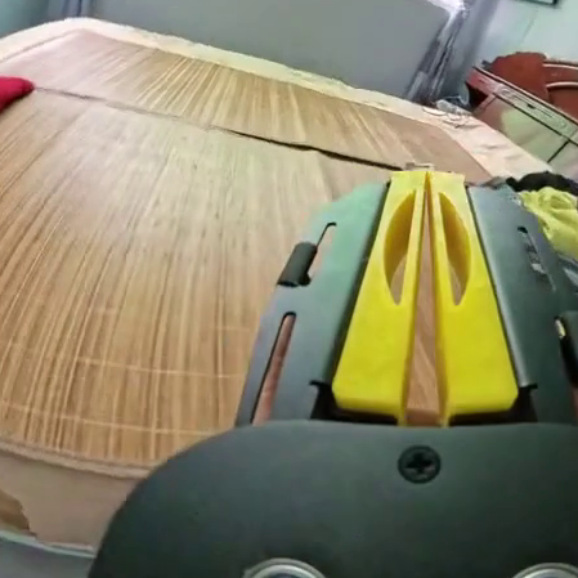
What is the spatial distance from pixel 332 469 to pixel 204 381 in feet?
1.484

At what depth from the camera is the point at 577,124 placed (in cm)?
137.0

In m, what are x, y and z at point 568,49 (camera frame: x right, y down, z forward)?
(1.746, -1.500, 1.484)

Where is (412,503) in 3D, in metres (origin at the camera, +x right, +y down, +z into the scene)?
(0.015, 0.034, 0.050)

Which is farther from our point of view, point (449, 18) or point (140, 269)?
point (449, 18)

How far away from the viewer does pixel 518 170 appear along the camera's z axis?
147.6cm

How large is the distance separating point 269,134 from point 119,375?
2.875 feet

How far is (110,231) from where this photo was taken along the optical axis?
0.625 metres

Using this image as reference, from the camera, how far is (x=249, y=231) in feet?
2.417

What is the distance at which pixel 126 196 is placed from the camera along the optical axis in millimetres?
701

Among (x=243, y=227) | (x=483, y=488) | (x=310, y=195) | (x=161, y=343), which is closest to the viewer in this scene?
(x=483, y=488)

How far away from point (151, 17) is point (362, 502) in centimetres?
323.6

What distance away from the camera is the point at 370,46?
243.6 centimetres

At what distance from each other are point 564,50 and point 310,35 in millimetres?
1942

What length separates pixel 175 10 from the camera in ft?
7.450

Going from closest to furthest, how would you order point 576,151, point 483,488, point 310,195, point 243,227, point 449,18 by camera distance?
point 483,488
point 243,227
point 310,195
point 576,151
point 449,18

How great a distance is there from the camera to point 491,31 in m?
2.162

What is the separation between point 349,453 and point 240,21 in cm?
305.3

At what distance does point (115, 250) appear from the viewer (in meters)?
0.599

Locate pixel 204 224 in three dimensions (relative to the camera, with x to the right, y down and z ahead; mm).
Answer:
(-167, -116, 712)

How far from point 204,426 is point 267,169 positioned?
2.258 feet

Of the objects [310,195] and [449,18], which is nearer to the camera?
[310,195]

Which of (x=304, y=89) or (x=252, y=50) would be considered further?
(x=252, y=50)
